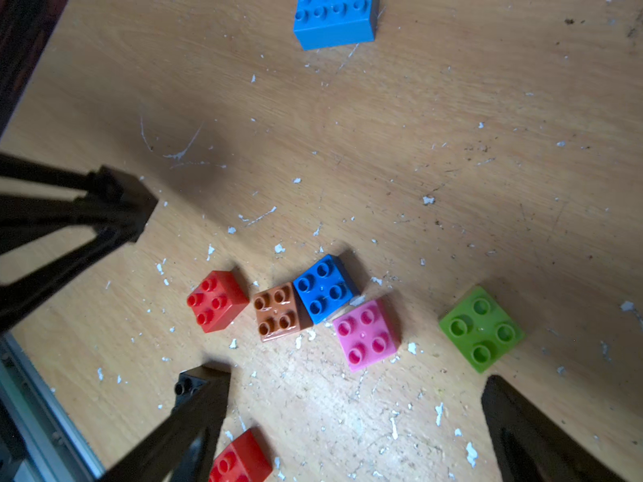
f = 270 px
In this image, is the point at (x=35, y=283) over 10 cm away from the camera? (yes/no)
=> Yes
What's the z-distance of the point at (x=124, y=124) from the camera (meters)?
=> 0.316 m
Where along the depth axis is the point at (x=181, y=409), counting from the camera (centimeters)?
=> 8.2 cm
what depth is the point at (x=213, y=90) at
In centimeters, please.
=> 27.0 cm
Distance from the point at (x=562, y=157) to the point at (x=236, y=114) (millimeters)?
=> 252 mm
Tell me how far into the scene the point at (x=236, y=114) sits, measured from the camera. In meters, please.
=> 0.254 m
